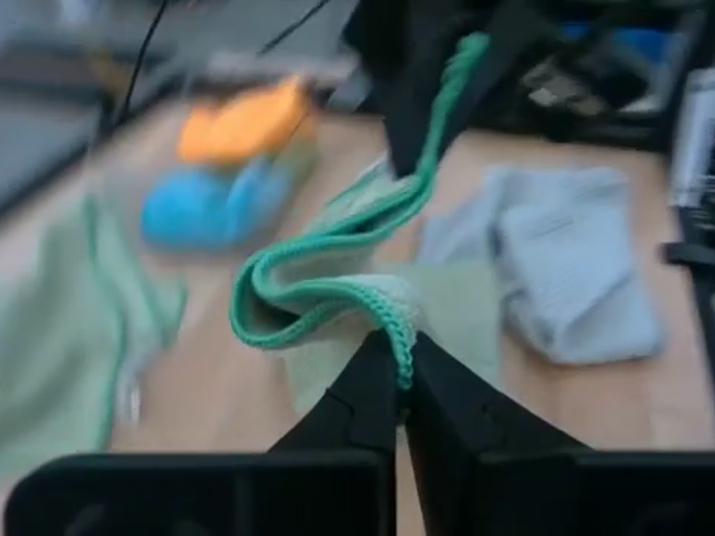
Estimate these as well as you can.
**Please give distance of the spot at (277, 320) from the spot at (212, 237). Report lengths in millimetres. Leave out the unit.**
359

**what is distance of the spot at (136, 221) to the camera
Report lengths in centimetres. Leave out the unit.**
52.6

